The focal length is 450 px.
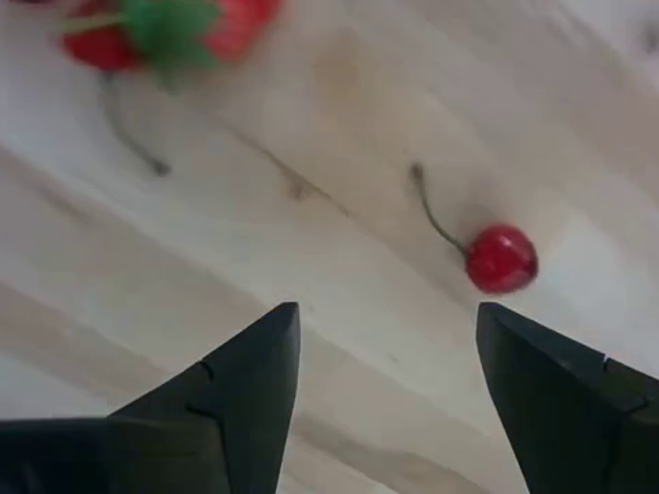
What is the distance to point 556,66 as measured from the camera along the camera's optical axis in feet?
0.439

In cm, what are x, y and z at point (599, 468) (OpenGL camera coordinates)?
(3.9, -3.2, -6.2)

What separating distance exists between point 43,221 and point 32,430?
5.56 inches

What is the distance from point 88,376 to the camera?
0.174 meters

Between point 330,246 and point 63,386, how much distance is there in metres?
0.116

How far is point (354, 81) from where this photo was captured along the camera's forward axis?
137 mm

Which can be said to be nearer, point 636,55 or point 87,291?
point 636,55

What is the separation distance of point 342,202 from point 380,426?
0.093m

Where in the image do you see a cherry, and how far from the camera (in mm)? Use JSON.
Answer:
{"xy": [501, 258], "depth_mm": 138}

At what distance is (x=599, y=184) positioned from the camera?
14.5 cm

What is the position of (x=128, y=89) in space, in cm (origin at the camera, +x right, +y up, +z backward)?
(-6.1, 4.8, -13.9)

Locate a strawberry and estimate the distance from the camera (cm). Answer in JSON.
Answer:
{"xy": [168, 28], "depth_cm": 11.1}

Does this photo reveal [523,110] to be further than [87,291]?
No

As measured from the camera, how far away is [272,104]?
140 mm

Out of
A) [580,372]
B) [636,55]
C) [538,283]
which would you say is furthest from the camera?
[538,283]

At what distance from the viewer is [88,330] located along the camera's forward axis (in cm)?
16.7

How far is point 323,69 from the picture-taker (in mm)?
136

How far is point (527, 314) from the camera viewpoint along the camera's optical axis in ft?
0.529

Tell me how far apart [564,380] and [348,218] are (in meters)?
0.093
